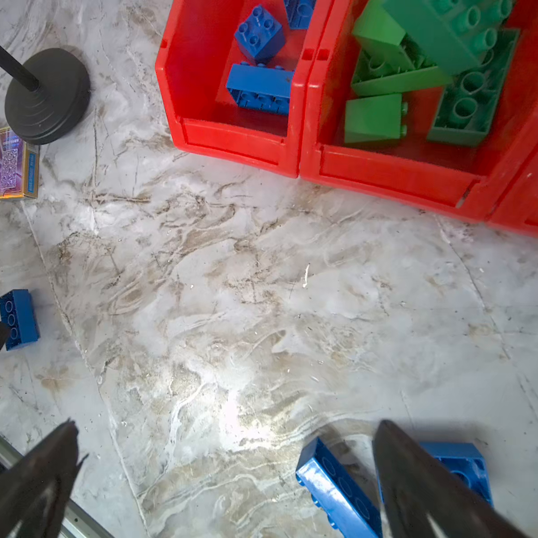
tool tip to the long blue lego located at column 258, row 86, distance please
Measure in mm. Answer in JSON. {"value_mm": 241}
tool tip to the blue brick located at column 258, row 32, distance please
Measure in mm. Answer in JSON. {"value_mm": 290}
tool tip to the green brick located at column 372, row 120, distance please
Measure in mm. Answer in JSON. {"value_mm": 228}
